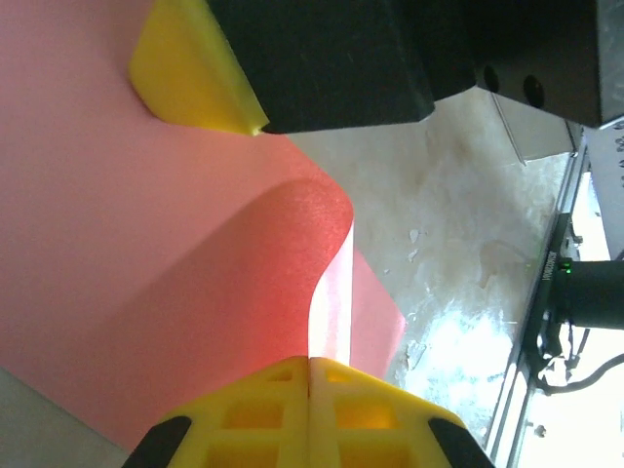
distance camera the spot at pixel (418, 124)
In mm, please.

207

Range to the sheet at pixel (147, 253), in mm?

99

distance camera the spot at pixel (524, 214)
In mm, please.

329

Depth reading at the spot at pixel (573, 159), in mm?

504

how far away is the spot at pixel (597, 390) from the camera in this shot
In mm, please.

492

Tell me how far into the scene the spot at pixel (116, 128) sits, measured from the camera. In mm, please.

96

What's the difference between how far the spot at pixel (429, 234) is and how far the spot at pixel (339, 96) is from the camera, in mm?

128

